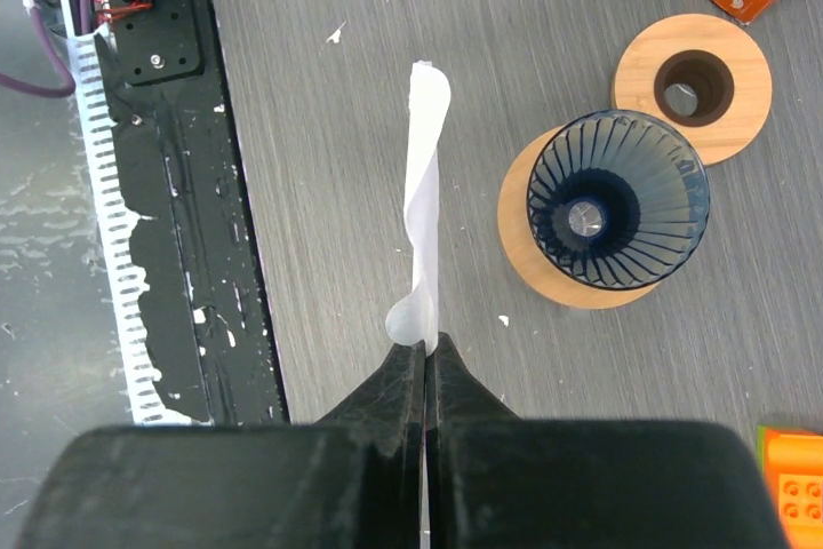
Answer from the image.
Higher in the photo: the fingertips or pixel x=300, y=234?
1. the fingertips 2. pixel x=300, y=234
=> 2.
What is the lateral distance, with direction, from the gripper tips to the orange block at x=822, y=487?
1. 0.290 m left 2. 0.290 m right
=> 2.
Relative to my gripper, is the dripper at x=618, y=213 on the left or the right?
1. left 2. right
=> 2.
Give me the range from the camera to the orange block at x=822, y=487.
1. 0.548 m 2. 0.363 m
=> 2.
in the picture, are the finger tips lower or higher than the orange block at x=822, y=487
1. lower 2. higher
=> 2.
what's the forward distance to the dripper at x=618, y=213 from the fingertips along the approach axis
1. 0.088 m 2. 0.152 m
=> 2.
